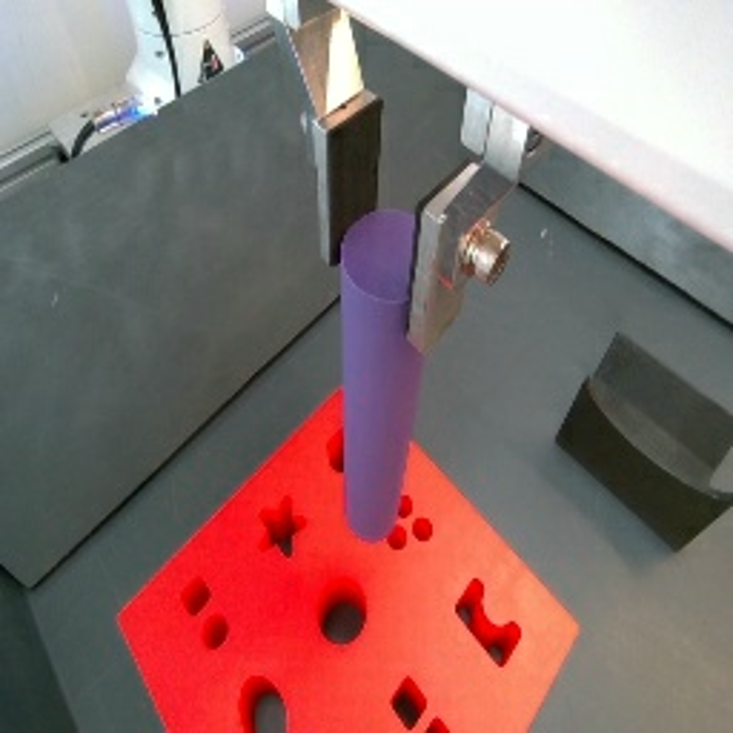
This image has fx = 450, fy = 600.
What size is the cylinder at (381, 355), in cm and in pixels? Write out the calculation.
True size ≈ 15.5 cm
Opposite edges: (379, 213), (385, 534)
Size in pixels = sqrt((385 - 379)^2 + (534 - 213)^2) = 321 px
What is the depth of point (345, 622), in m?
0.35
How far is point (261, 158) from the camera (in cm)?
45.4
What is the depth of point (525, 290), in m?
0.52
